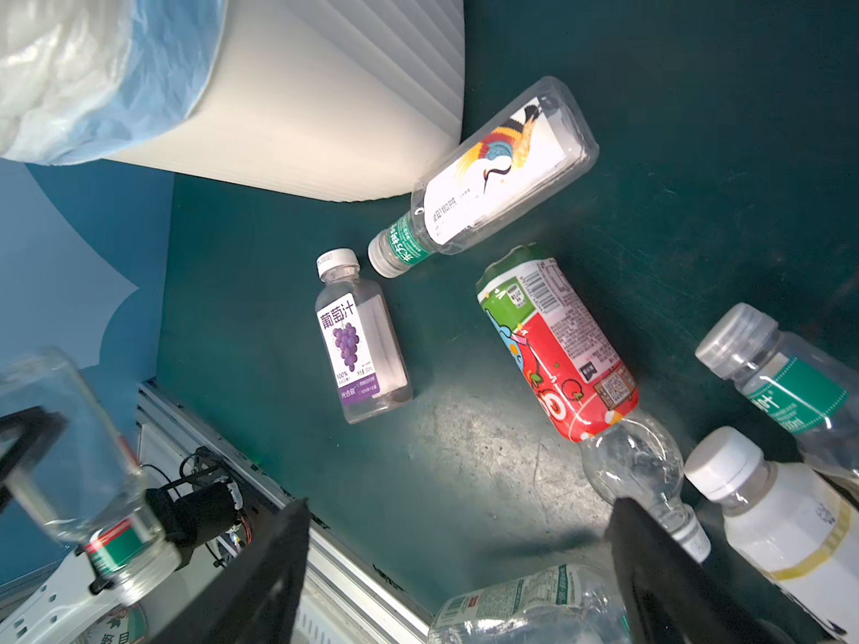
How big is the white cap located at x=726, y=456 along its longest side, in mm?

39 mm

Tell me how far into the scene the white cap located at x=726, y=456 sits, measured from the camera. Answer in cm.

21.1 cm

